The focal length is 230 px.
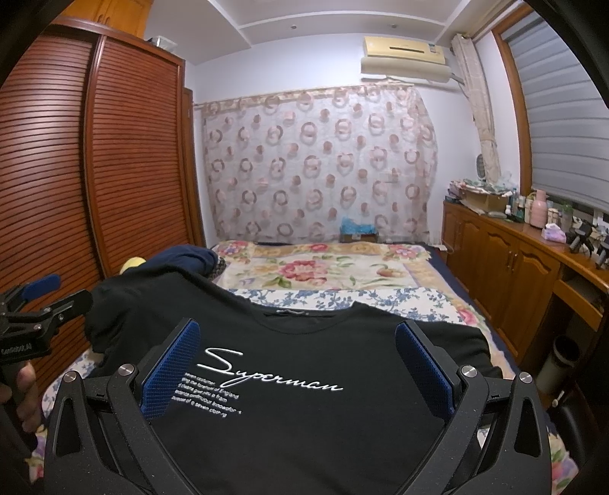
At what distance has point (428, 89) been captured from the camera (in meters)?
1.57

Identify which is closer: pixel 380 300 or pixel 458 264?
pixel 380 300

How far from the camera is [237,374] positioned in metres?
0.28

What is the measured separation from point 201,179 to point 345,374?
242.9cm

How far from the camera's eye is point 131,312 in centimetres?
30.5

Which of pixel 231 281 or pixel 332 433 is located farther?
pixel 231 281

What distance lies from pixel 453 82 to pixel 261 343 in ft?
8.79

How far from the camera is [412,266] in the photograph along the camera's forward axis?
1.20 m

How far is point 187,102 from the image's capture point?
6.108 ft

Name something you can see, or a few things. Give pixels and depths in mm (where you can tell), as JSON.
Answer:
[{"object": "long wooden cabinet", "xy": [506, 259]}, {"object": "blue-flowered sheet", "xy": [381, 299], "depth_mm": 434}]

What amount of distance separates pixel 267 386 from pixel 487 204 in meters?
1.73

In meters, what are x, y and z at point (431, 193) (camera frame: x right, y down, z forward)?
(1.272, -0.569, 1.931)

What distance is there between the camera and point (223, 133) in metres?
2.05

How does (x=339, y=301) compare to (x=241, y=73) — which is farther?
(x=241, y=73)

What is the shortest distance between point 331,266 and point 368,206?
1.05m

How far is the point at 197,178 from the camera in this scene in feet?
7.26

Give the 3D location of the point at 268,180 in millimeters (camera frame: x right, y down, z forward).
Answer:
(-277, -691, 2156)

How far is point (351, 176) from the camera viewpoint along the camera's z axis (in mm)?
2032
